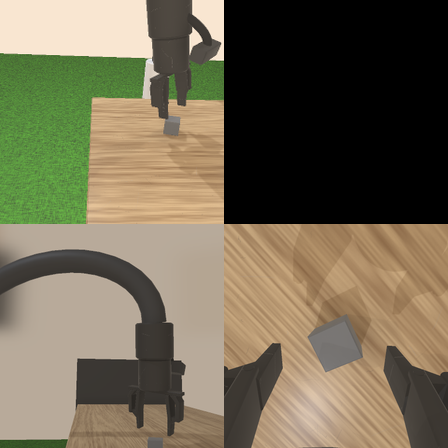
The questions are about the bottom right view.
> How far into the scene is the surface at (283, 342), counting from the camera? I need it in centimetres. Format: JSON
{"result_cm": 16.5}
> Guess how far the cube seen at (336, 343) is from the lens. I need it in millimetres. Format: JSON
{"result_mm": 131}
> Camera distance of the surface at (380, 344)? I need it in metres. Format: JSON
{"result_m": 0.158}
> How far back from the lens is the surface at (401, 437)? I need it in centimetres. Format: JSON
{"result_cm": 17.7}
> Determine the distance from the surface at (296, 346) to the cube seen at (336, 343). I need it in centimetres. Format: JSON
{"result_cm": 4.8}
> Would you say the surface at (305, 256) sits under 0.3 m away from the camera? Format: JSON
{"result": true}
